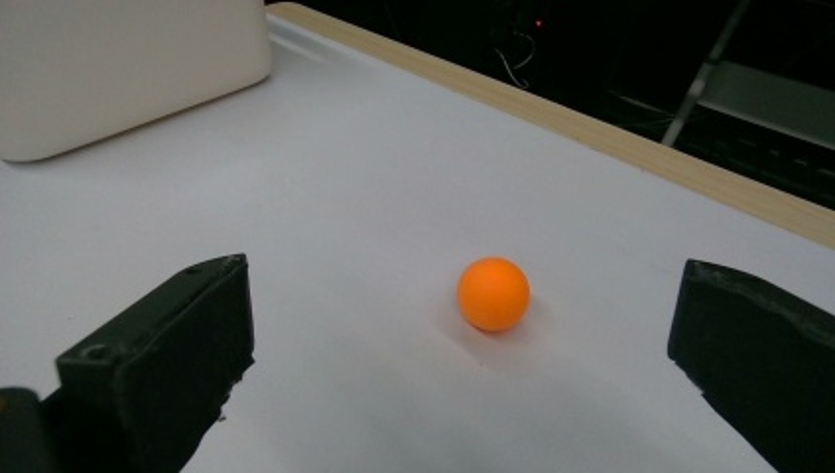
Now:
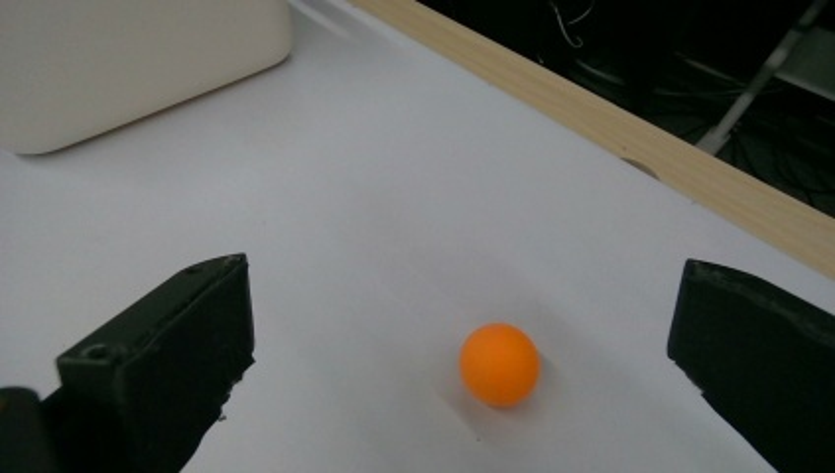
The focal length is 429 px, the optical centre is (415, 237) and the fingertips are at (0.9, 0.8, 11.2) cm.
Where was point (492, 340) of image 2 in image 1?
[486, 267]
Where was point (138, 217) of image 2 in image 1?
[135, 209]
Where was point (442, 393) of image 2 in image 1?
[440, 327]
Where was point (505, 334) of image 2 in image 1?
[496, 262]
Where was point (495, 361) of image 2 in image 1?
[490, 282]
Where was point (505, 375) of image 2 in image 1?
[500, 293]
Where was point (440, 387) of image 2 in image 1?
[439, 323]
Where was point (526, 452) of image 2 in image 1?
[525, 368]
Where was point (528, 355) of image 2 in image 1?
[521, 283]
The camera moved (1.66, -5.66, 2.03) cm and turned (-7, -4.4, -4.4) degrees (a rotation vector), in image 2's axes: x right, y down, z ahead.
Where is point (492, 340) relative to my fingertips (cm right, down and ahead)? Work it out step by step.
In image 1: (486, 267)
Lens distortion: small
Without the rotation = (486, 267) rotated by (7, 4.4, 4.4) degrees = (520, 221)
Disparity in y = 221 − 340 = -119 px
Pixels from centre = 221 − 237 = -16 px
Depth = (focal length × move down − pixels from centre × move ahead) ÷ disparity = (429 × (-5.66) − (-16) × 2.03) ÷ (-119) = (-2428.14 − (-32.48)) ÷ (-119) = -2395.66 ÷ (-119) = 20.1 cm
Right of the camera = (x − centre x) × depth ÷ focal length = (492 − 415) × 20.1 ÷ 429 = 3.6 cm
Down from the camera = (y − centre y) × depth ÷ focal length = (340 − 237) × 20.1 ÷ 429 = 4.8 cm
From the fingertips = (right, down, depth) − fingertips = (3.6, 4.8, 20.1) − (0.9, 0.8, 11.2) = (2.7, 4.0, 8.9) cm
If I closed now, would that point be between the fingertips? no
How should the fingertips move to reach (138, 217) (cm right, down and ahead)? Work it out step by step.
In image 1: (135, 209)
Lens distortion: small
Without the rotation = (135, 209) rotated by (7, 4.4, 4.4) degrees = (180, 138)
Disparity in y = 138 − 217 = -79 px
Pixels from centre = 138 − 237 = -99 px
Depth = (focal length × move down − pixels from centre × move ahead) ÷ disparity = (429 × (-5.66) − (-99) × 2.03) ÷ (-79) = (-2428.14 − (-200.97)) ÷ (-79) = -2227.17 ÷ (-79) = 28.2 cm
Right of the camera ≈ -18.4 cm
Down from the camera ≈ -1.3 cm
From the fingertips = (right, down, depth) − fingertips = (-18.4, -1.3, 28.2) − (0.9, 0.8, 11.2) = (-19.3, -2.1, 17.0) cm
If I closed now, would that point be between the fingertips? no
